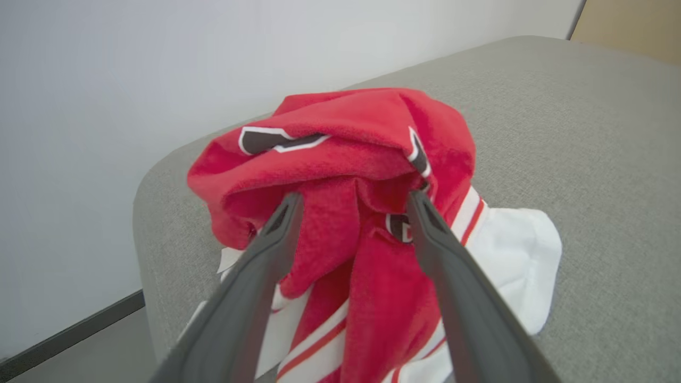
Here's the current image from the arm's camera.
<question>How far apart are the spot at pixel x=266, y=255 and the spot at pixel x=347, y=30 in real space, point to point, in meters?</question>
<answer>about 0.495 meters</answer>
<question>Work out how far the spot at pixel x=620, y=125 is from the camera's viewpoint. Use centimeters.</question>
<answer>about 29.7 centimeters</answer>
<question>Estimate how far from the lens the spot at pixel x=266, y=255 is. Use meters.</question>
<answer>about 0.077 meters</answer>
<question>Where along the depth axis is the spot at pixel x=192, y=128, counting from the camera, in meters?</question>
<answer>about 0.418 meters</answer>
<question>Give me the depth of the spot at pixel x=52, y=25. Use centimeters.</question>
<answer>about 25.7 centimeters</answer>
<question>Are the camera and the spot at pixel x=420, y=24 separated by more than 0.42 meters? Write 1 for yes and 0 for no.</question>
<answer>1</answer>
